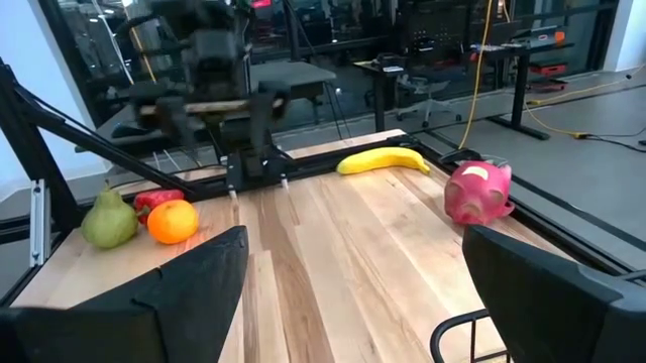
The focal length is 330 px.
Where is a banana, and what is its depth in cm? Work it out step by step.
Pixel: (378, 157)
Edges: (342, 160), (424, 160)
Apparent size = 424 - 342 = 82 px
Real size ≈ 16.7 cm
Depth = focal length · real size / apparent size = 330 · 16.7 / 82 = 67.2 cm
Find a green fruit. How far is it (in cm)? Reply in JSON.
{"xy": [108, 226], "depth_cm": 52.2}
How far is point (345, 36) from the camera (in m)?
3.44
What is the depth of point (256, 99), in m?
0.42
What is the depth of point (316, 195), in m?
0.62
